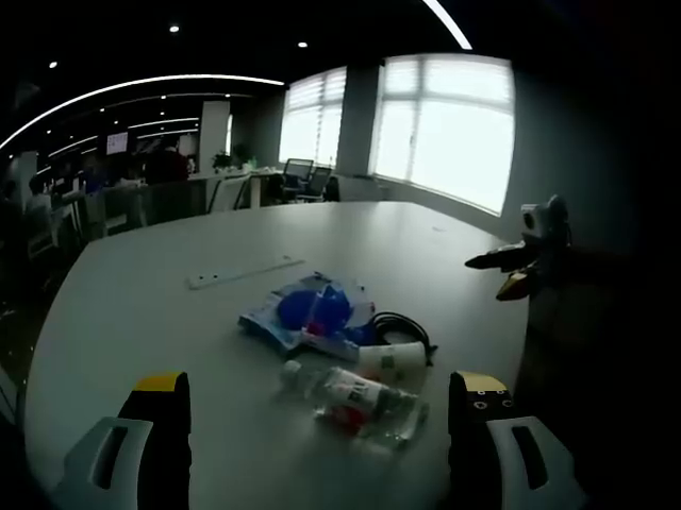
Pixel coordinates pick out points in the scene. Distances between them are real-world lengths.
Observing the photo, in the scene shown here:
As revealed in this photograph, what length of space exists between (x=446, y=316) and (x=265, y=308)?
1.127 feet

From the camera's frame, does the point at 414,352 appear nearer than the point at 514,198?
Yes

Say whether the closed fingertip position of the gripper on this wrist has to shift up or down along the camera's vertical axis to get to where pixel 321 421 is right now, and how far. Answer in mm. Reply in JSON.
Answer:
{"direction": "down", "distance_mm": 133}

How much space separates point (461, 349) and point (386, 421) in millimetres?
193

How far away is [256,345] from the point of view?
1.026 ft

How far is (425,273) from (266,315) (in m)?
0.396

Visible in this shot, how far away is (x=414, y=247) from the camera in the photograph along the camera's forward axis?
69.4 cm

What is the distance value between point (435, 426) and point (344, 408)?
0.405 feet

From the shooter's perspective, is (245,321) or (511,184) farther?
(511,184)

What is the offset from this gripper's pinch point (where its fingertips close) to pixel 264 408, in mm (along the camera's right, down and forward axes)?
(-82, 123, 101)

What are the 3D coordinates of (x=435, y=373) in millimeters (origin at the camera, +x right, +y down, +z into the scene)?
(151, 160, 283)

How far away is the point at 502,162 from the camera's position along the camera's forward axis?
1430 millimetres

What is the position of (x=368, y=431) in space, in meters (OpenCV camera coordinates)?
(0.040, 0.193, 0.207)

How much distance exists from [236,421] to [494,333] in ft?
1.537

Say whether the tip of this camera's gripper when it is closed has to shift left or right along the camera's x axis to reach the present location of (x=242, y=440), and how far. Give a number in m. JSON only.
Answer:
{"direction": "left", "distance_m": 0.101}

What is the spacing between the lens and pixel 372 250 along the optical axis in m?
0.645

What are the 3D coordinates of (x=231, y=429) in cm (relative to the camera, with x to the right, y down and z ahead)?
(-11.9, 19.1, 19.0)

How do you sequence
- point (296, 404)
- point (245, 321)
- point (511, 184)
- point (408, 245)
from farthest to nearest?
point (511, 184), point (408, 245), point (245, 321), point (296, 404)

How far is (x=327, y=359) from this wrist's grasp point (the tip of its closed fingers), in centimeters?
20.1

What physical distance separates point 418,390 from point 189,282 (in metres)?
0.487

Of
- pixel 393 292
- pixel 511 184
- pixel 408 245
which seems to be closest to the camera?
pixel 393 292

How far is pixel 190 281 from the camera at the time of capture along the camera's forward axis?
1.412ft

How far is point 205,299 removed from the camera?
38.7cm

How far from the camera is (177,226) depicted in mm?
722

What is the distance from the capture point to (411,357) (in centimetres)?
26.8

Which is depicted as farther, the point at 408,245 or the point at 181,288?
the point at 408,245

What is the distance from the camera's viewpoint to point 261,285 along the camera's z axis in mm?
445
